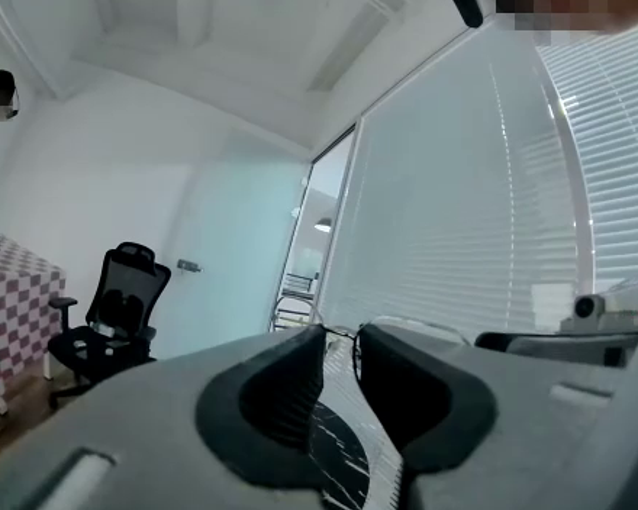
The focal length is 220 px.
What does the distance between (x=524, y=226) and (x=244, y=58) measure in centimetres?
313.7

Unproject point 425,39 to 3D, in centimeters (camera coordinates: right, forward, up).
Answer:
(59.3, 80.6, 123.7)

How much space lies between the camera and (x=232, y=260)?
194.3 cm

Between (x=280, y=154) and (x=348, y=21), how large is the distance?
1.54m

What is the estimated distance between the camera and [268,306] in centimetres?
205.0

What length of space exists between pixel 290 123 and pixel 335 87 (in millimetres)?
770

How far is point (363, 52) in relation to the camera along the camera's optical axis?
1.70 m

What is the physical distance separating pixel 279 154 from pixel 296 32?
4.501ft

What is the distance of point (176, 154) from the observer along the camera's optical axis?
1.76 m

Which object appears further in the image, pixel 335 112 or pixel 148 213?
pixel 335 112

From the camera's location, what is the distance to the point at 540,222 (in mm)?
343

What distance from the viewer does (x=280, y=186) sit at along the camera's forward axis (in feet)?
6.91

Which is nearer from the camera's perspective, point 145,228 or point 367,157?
point 367,157

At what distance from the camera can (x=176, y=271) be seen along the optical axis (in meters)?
1.77

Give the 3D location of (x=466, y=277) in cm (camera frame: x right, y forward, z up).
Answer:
(38.1, 50.1, -6.9)

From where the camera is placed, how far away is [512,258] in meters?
0.40

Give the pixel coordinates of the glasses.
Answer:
(329,332)
